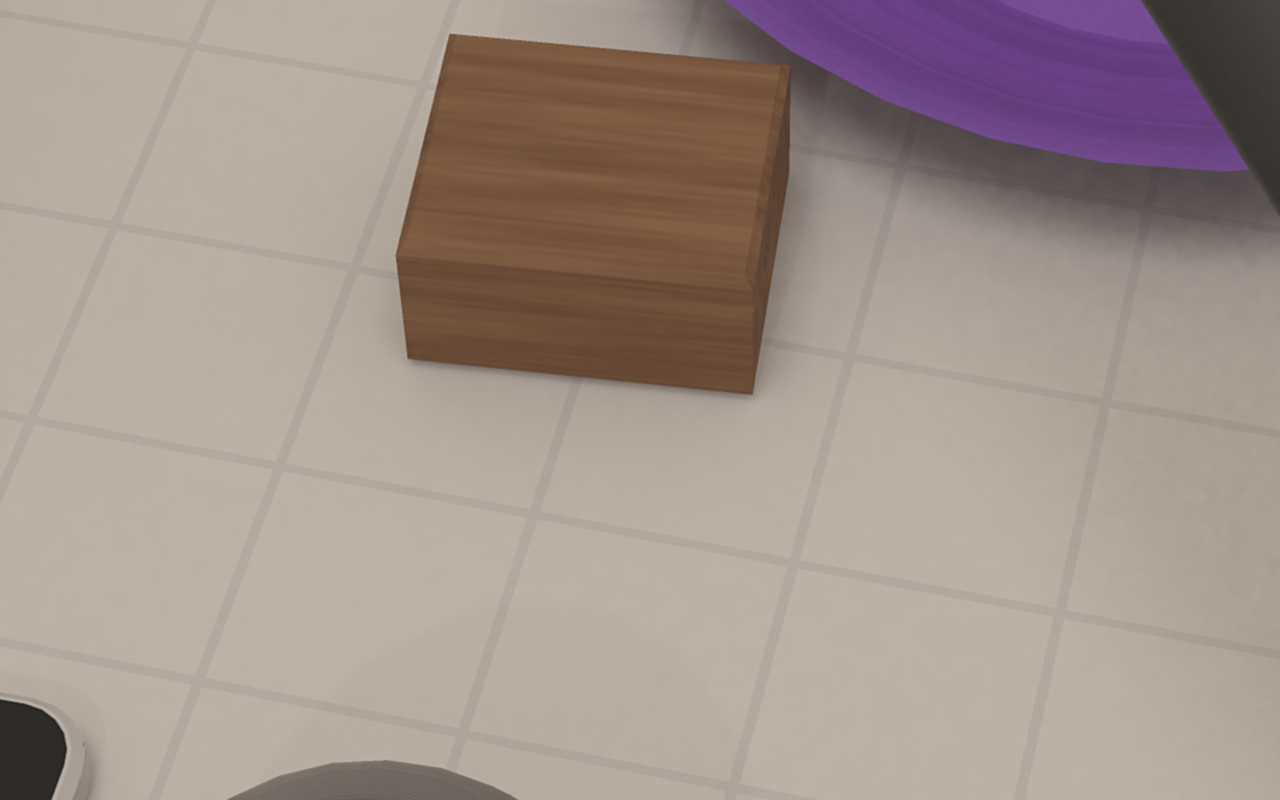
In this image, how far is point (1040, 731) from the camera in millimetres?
494

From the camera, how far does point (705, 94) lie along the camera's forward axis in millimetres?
529

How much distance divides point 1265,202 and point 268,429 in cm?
14.6

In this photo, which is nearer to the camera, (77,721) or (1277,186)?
(1277,186)

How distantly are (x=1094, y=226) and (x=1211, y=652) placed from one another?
0.074 meters

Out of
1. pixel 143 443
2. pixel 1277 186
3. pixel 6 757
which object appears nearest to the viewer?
pixel 1277 186

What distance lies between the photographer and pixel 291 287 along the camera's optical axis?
21.36 inches

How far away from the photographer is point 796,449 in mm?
523

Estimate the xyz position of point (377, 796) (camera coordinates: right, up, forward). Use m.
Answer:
(-0.029, -0.043, 0.418)

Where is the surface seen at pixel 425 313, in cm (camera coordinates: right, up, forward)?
(-2.9, 1.2, 52.4)

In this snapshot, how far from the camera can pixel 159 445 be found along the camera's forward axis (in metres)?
0.526

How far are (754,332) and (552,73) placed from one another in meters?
0.047

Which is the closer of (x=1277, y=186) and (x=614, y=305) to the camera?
(x=1277, y=186)

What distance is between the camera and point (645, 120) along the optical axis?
0.526 meters

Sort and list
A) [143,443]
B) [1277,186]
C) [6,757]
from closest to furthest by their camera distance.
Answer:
1. [1277,186]
2. [6,757]
3. [143,443]

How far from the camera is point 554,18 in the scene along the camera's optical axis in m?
0.573

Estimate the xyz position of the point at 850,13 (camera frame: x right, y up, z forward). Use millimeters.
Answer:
(30, 56, 551)

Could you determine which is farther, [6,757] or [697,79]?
[697,79]

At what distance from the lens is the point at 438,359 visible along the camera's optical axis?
53.1cm

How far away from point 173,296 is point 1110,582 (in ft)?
0.455

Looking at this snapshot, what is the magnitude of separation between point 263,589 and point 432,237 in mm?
52

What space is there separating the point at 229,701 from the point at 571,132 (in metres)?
0.092

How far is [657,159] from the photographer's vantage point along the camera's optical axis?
52.2cm
